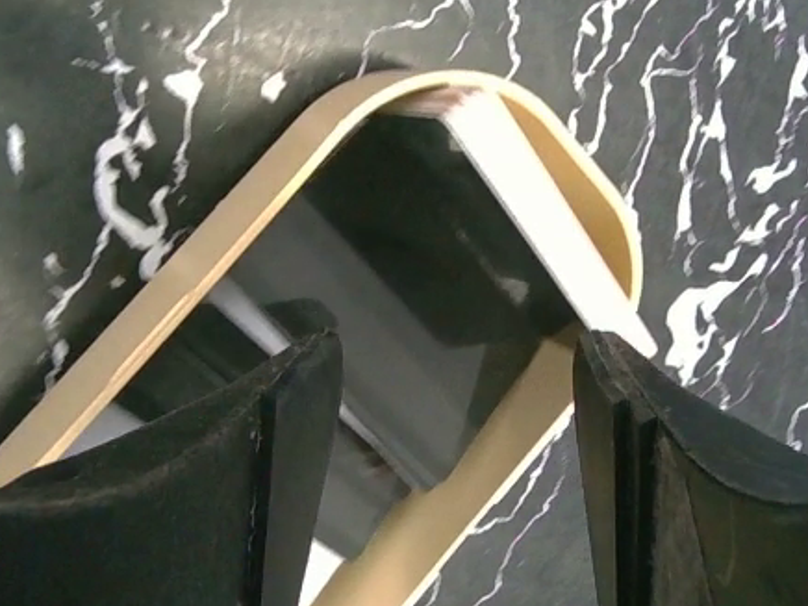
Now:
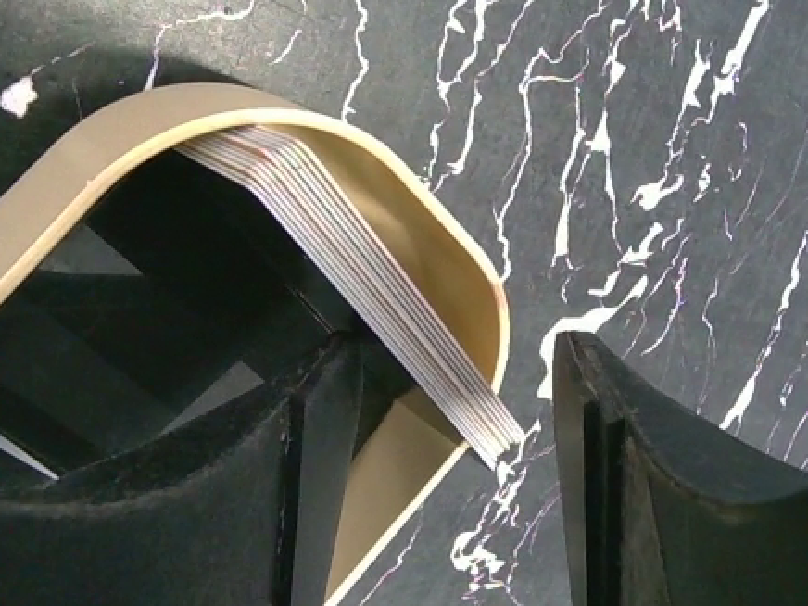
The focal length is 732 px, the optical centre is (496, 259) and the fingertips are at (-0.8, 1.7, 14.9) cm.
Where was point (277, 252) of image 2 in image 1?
[453, 199]
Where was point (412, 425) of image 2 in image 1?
[560, 363]
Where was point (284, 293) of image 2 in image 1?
[457, 238]
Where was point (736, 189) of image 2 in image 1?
out of view
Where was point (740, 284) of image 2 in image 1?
out of view
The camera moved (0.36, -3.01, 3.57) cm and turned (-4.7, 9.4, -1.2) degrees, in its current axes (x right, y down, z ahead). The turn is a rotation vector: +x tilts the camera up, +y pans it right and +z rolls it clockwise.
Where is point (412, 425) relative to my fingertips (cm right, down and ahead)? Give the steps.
Match in image 1: (560, 363)
Lens distortion: small
With the camera's turn undone = (560, 363) rotated by (4.7, -9.4, 1.2) degrees = (438, 302)
Shift in y = 302 - 425 = -123 px
Pixels from centre = 302 - 259 = 43 px
Depth = (focal length * move down - pixels from centre * move ahead) / shift = (732 * (-3.01) - 43 * 3.57) / (-123) = (-2203.32 - 153.51) / (-123) = -2356.83 / (-123) = 19.2 cm
Right of the camera = (x - centre x) * depth / focal length = (412 - 496) * 19.2 / 732 = -2.2 cm
Down from the camera = (y - centre y) * depth / focal length = (425 - 259) * 19.2 / 732 = 4.4 cm
Offset = (right, down, depth) - fingertips = (-2.2, 4.4, 19.2) - (-0.8, 1.7, 14.9) = (-1.4, 2.7, 4.3) cm
Is that point where the fingertips would close? no
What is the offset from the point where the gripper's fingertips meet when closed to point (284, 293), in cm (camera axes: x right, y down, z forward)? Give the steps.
Match in image 1: (457, 238)
Lens distortion: small
With the camera's turn undone = (457, 238) rotated by (4.7, -9.4, 1.2) degrees = (335, 174)
Shift in y = 174 - 293 = -119 px
Pixels from centre = 174 - 259 = -85 px
Depth = (focal length * move down - pixels from centre * move ahead) / shift = (732 * (-3.01) - (-85) * 3.57) / (-119) = (-2203.32 - (-303.45)) / (-119) = -1899.87 / (-119) = 16.0 cm
Right of the camera = (x - centre x) * depth / focal length = (284 - 496) * 16.0 / 732 = -4.6 cm
Down from the camera = (y - centre y) * depth / focal length = (293 - 259) * 16.0 / 732 = 0.7 cm
Offset = (right, down, depth) - fingertips = (-4.6, 0.7, 16.0) - (-0.8, 1.7, 14.9) = (-3.8, -1.0, 1.1) cm
Is that point where the fingertips would close? maybe
